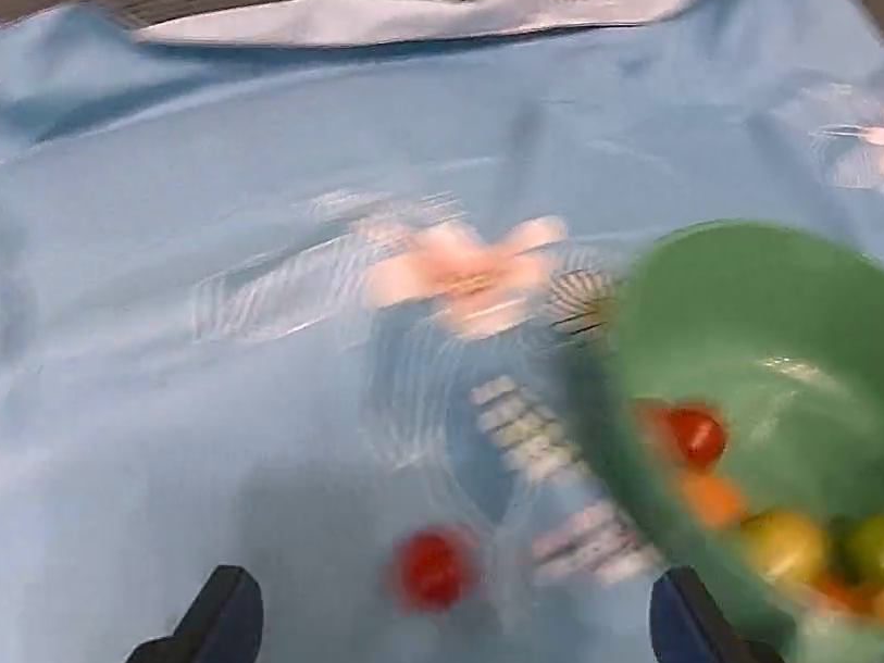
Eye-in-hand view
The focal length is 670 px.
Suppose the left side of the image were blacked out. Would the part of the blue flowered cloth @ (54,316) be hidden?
yes
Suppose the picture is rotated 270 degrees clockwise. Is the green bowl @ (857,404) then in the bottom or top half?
top
